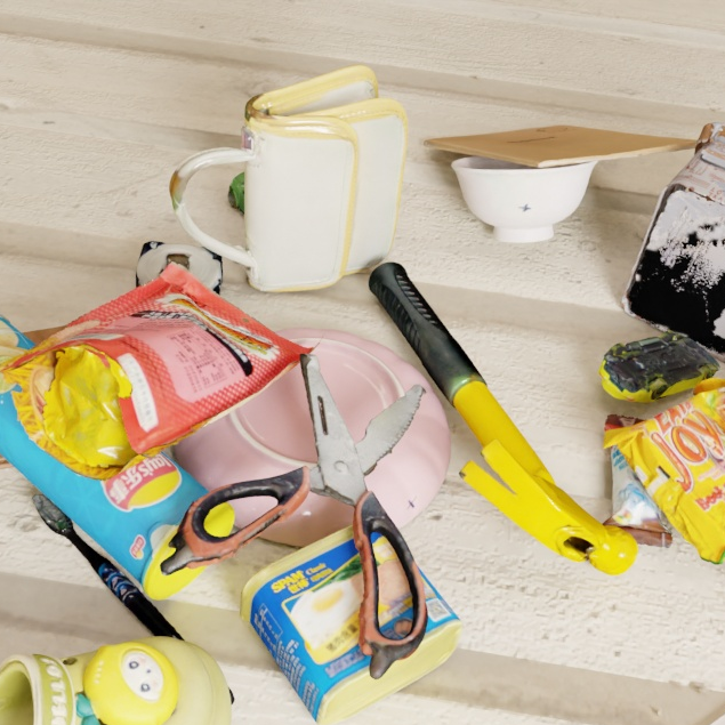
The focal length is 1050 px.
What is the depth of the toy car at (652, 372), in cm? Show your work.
Opposite edges: (601, 384), (715, 359)
Real size ≈ 8.6 cm
Size in the image = √((715 − 601)² + (384 − 359)²) = 117 px
Depth = focal length × real size / size in the image = 1050 × 8.6 / 117 = 77.2 cm
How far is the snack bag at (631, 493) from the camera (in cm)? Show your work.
Opposite edges: (609, 414), (649, 546)
Real size ≈ 9.2 cm
Size in the image = √((649 − 609)² + (546 − 414)²) = 138 px
Depth = focal length × real size / size in the image = 1050 × 9.2 / 138 = 70.0 cm
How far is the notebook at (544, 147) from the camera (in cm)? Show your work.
Opposite edges: (426, 140), (695, 143)
Real size ≈ 23.1 cm
Size in the image = √((695 − 426)² + (143 − 140)²) = 269 px
Depth = focal length × real size / size in the image = 1050 × 23.1 / 269 = 90.2 cm
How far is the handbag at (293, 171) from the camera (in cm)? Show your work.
Opposite edges: (170, 179), (402, 177)
Real size ≈ 17.2 cm
Size in the image = √((402 − 170)² + (179 − 177)²) = 232 px
Depth = focal length × real size / size in the image = 1050 × 17.2 / 232 = 77.8 cm
